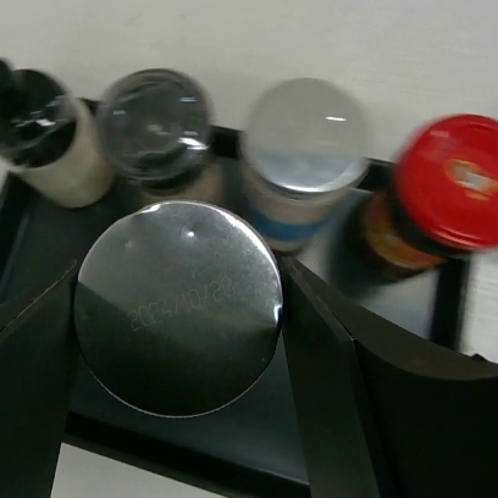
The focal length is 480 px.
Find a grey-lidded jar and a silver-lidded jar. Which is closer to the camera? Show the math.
Grey-lidded jar: at (154, 114), depth ~ 24.9 cm
Silver-lidded jar: at (178, 333), depth ~ 12.5 cm
Comparison: 12.5 < 24.9
Closer: silver-lidded jar
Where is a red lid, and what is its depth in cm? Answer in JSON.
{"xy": [471, 183], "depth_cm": 22.1}
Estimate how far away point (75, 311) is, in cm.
12.9
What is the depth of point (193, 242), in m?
0.130
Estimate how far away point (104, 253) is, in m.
0.130
